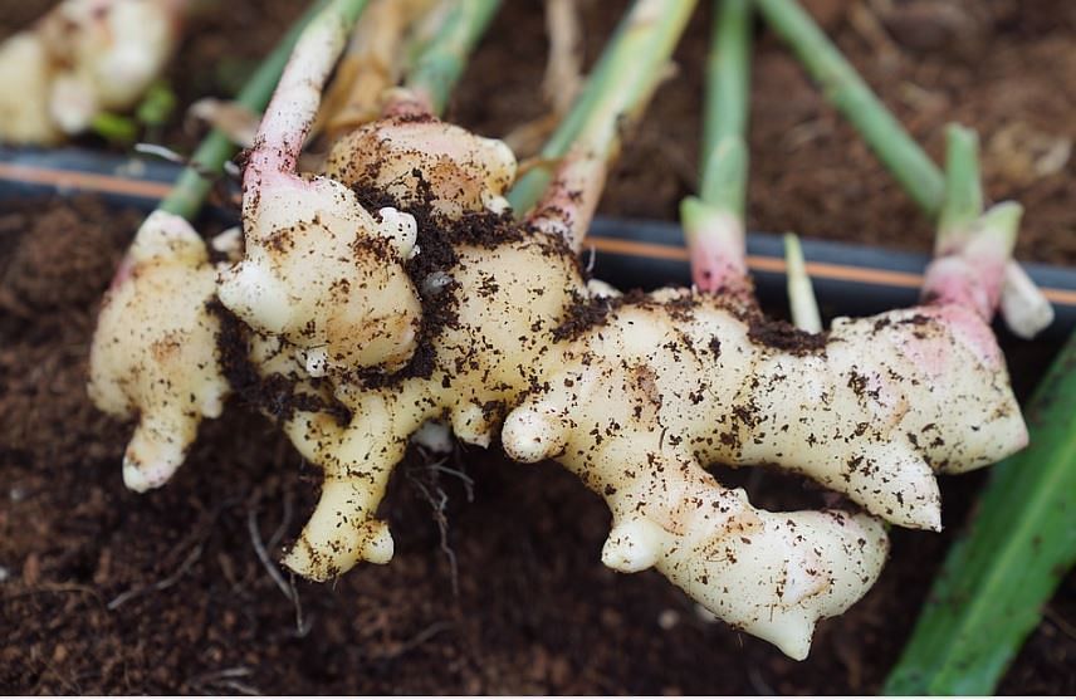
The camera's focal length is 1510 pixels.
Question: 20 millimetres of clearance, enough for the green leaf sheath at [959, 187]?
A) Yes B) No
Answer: A

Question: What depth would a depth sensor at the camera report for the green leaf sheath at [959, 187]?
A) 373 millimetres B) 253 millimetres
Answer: A

